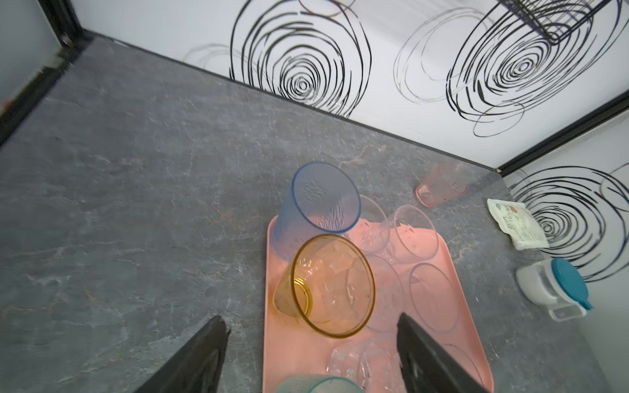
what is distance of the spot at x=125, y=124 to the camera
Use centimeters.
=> Roughly 33.9 centimeters
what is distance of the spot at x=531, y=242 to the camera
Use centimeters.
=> Roughly 60.8 centimeters
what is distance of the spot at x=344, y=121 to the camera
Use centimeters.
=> Roughly 59.8 centimeters
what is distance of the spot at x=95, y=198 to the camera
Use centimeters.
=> Roughly 28.1 centimeters
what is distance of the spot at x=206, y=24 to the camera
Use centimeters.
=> Roughly 42.7 centimeters
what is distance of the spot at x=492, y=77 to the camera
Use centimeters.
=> Roughly 52.7 centimeters
